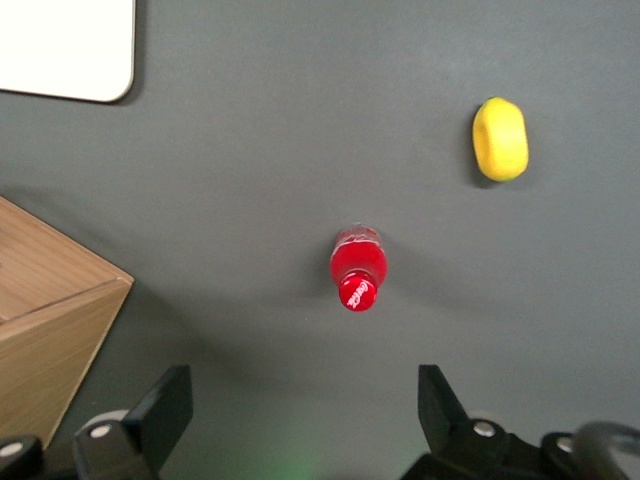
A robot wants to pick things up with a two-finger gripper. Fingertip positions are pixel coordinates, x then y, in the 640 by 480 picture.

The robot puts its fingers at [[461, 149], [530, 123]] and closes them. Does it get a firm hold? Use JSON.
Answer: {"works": true}

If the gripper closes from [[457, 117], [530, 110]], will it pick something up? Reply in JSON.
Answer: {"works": true}

